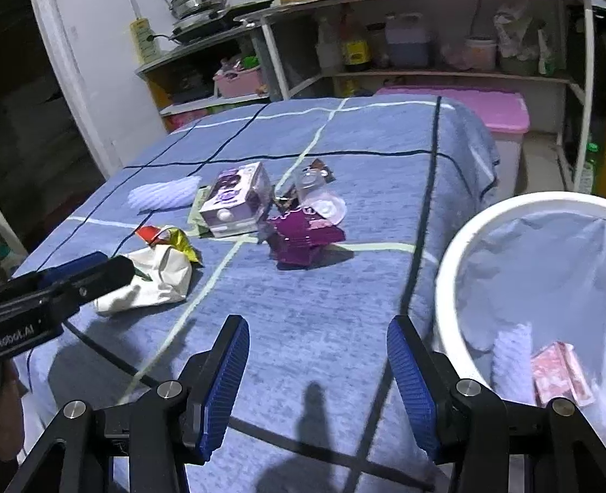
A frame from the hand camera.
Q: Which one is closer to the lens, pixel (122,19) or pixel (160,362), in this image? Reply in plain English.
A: Pixel (160,362), I think.
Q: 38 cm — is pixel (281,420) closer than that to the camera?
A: yes
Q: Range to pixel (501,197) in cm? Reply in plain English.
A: 91.0 cm or so.
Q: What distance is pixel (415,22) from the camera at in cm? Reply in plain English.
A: It's about 95.1 cm away.
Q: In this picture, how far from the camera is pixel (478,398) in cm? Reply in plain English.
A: 6.7 cm, roughly.
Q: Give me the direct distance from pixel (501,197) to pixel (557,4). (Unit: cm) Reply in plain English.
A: My estimate is 78.1 cm.
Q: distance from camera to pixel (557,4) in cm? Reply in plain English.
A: Its depth is about 68.1 cm.
